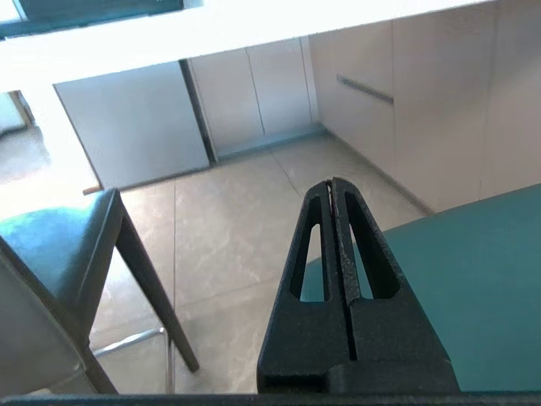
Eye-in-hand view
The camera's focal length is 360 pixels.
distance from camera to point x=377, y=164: 65.0 inches.
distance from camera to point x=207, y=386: 38.7 inches.
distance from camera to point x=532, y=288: 10.5 inches.
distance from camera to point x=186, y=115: 81.3 inches.
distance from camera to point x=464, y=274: 11.8 inches.
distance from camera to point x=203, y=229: 65.4 inches.
